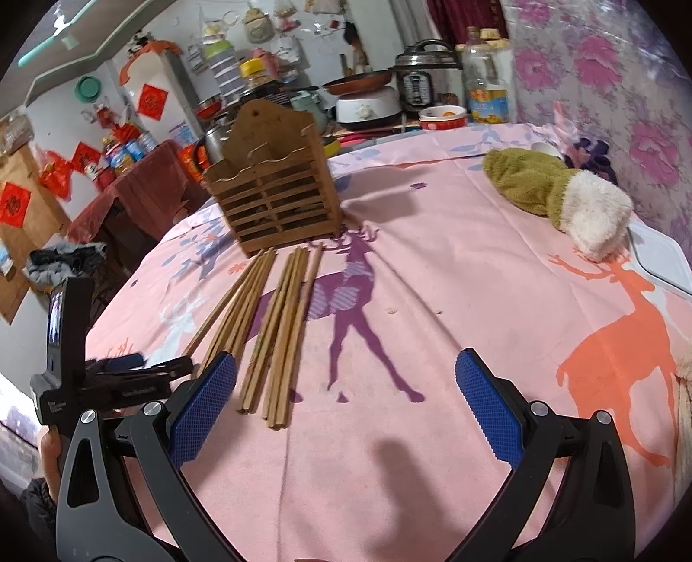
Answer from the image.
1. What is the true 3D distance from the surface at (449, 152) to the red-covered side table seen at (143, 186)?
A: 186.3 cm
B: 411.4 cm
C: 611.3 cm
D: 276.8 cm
A
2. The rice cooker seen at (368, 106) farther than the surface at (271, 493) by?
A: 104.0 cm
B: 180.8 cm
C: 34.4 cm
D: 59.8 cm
D
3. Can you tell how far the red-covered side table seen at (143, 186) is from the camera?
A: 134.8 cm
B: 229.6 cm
A
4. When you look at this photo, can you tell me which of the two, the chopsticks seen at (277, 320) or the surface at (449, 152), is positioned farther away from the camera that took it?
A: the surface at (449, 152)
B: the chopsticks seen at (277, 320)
A
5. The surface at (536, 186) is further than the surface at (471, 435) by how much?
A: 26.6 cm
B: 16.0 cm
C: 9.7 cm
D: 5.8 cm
C
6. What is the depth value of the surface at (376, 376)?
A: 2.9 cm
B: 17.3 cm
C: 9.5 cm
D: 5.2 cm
B
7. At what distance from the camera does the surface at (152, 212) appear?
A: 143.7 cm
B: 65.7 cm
A
